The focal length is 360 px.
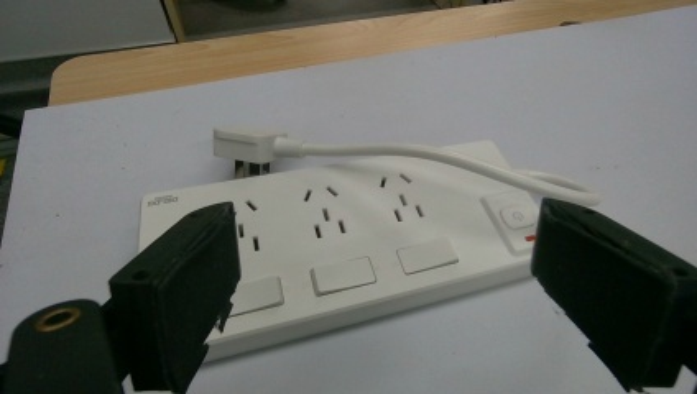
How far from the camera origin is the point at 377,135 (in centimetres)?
26.3

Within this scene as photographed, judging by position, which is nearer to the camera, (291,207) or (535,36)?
(291,207)

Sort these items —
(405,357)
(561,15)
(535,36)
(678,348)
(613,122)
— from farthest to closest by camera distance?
(561,15) → (535,36) → (613,122) → (405,357) → (678,348)

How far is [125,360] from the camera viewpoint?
6.3cm

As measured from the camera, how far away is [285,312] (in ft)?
0.52

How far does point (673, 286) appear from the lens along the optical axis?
0.06 metres

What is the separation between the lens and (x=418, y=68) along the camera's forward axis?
0.32 metres

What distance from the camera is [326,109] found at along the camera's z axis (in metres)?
0.28

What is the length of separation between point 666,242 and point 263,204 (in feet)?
0.83

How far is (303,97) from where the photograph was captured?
11.02 inches

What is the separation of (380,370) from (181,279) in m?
0.13

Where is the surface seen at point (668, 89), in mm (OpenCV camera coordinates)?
(296, -100, 328)

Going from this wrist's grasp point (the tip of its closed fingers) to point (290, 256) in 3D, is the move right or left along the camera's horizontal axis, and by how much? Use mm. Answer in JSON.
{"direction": "left", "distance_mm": 38}

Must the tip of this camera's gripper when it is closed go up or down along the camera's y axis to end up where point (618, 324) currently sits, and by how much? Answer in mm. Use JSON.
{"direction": "down", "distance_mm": 18}

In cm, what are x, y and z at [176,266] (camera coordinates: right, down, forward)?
(-3.2, 1.3, 6.6)

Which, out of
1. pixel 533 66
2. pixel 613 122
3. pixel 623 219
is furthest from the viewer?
pixel 533 66

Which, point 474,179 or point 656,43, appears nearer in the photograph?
point 474,179

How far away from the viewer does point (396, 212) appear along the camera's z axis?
19.4cm

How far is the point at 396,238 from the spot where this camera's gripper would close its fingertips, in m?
0.07

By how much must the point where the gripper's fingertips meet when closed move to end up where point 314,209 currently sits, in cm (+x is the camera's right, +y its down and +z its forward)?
(-2.8, -0.1, 7.8)

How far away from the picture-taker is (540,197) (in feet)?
0.78

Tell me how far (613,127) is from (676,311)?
0.953 ft

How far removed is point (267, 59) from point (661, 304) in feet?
1.12

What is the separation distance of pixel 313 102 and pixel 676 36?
41.1 centimetres

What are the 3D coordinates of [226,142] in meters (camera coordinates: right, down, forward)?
(-0.069, -0.031, 0.201)

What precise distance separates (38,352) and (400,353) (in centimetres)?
15.2

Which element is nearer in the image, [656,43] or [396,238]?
[396,238]
